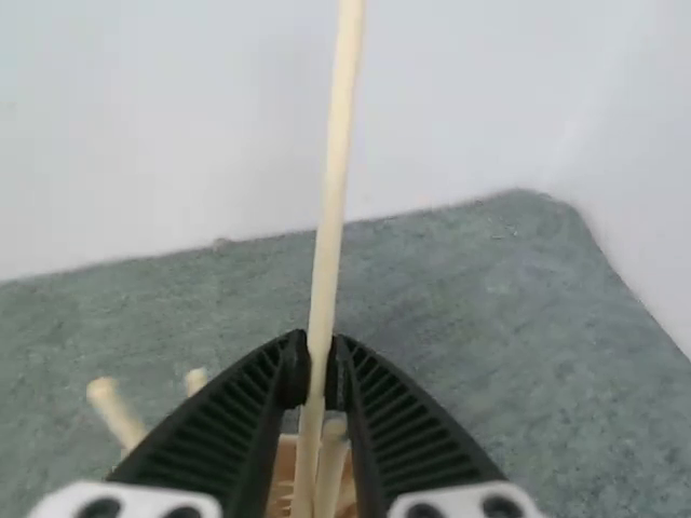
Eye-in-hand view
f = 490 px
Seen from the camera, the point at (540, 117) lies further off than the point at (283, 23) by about 132 millimetres.
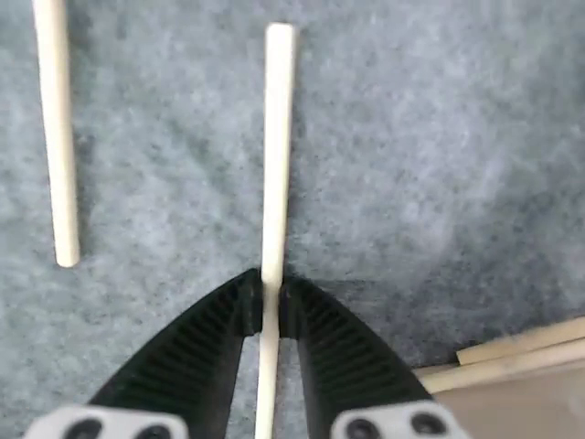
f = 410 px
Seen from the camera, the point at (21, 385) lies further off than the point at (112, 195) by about 34 millimetres.
